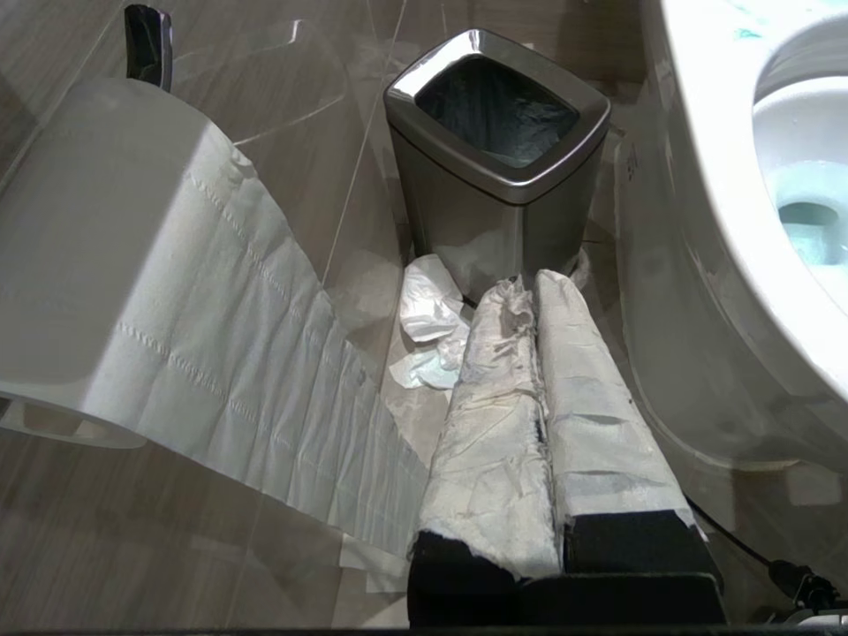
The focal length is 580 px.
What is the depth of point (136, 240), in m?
0.17
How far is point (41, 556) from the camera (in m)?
0.26
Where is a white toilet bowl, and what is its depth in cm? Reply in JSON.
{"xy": [828, 175], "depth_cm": 62.5}
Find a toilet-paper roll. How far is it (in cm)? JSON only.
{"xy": [132, 314], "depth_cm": 16.6}
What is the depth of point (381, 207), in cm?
75.0
